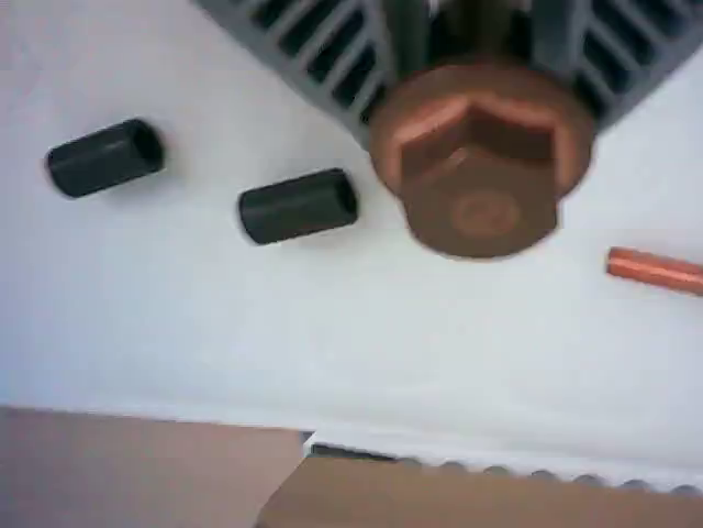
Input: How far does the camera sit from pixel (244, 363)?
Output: Around 23.5 cm
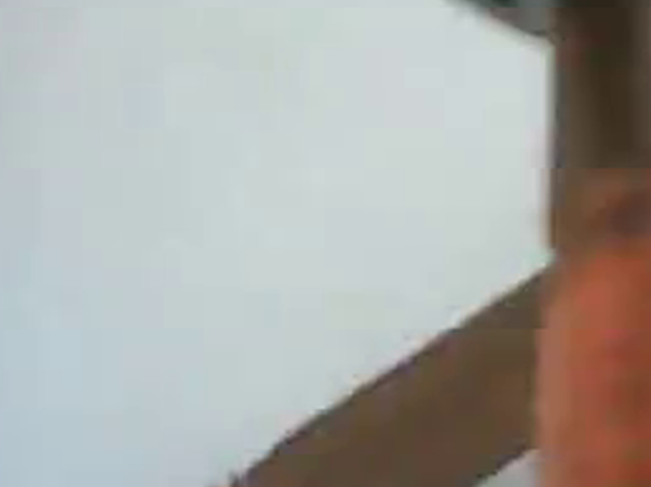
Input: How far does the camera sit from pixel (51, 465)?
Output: Around 19.7 cm
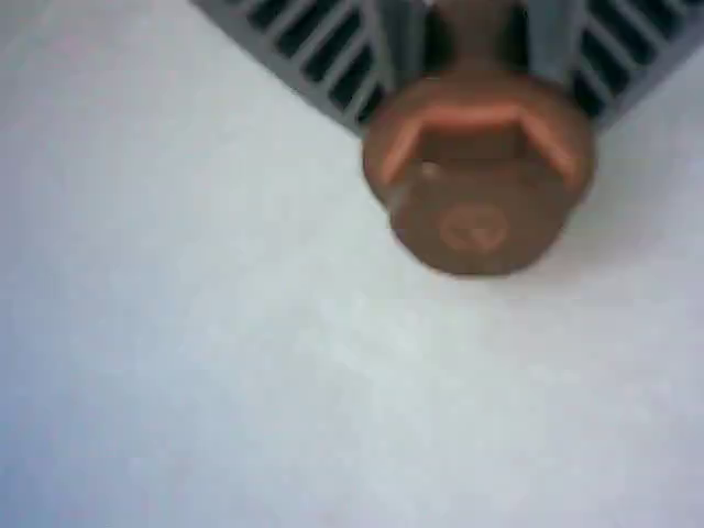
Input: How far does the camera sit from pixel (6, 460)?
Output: Around 11.2 cm
